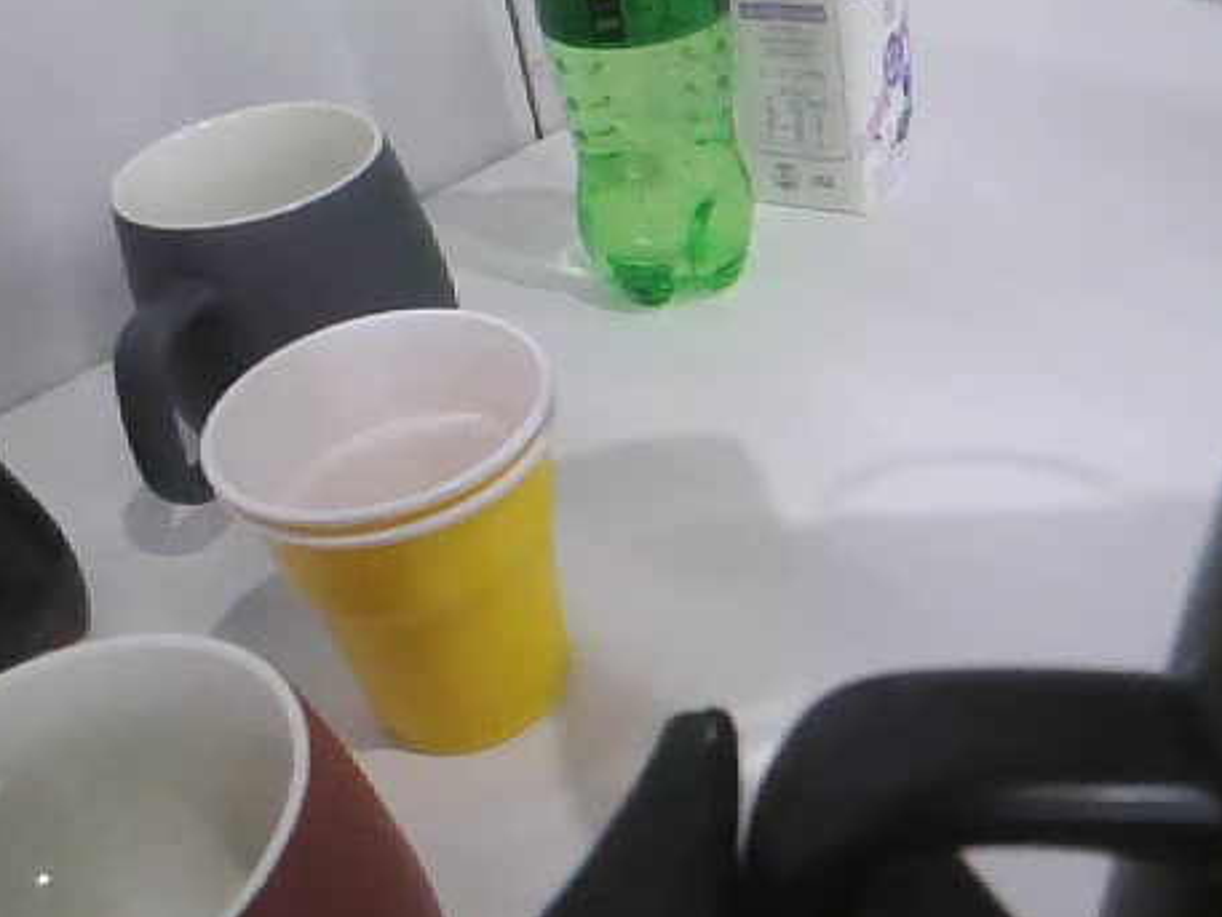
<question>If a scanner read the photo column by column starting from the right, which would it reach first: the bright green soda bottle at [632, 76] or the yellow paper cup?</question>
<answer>the bright green soda bottle</answer>
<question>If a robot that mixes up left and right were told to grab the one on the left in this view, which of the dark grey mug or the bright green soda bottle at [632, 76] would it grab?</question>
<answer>the bright green soda bottle</answer>
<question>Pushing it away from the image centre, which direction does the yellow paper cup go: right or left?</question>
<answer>left</answer>
